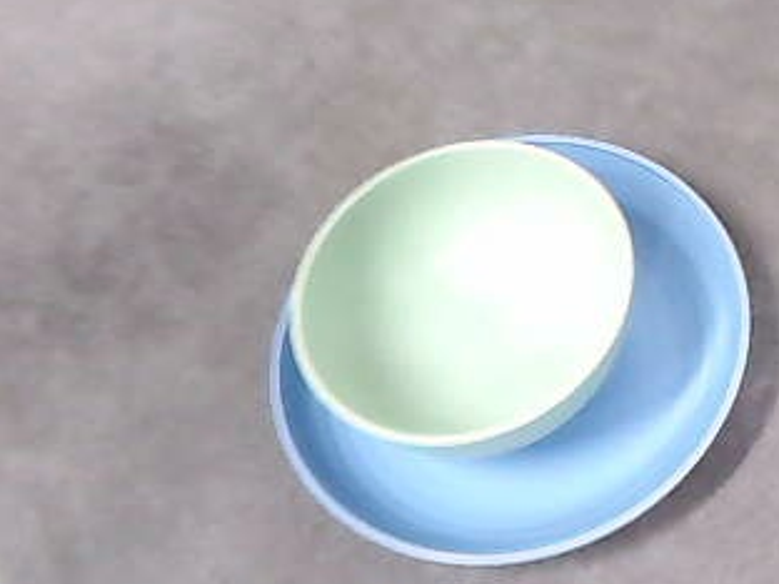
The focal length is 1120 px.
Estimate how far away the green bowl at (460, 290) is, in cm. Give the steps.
Actual size ≈ 13.0 cm
Edges: (307, 254), (619, 332)
Apparent size = sqrt((619 - 307)^2 + (332 - 254)^2) = 322 px
Depth = focal length * actual size / apparent size = 1120 * 13.0 / 322 = 45.2 cm
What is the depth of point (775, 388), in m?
0.450
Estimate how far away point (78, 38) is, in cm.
61.6
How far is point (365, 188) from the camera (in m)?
0.458
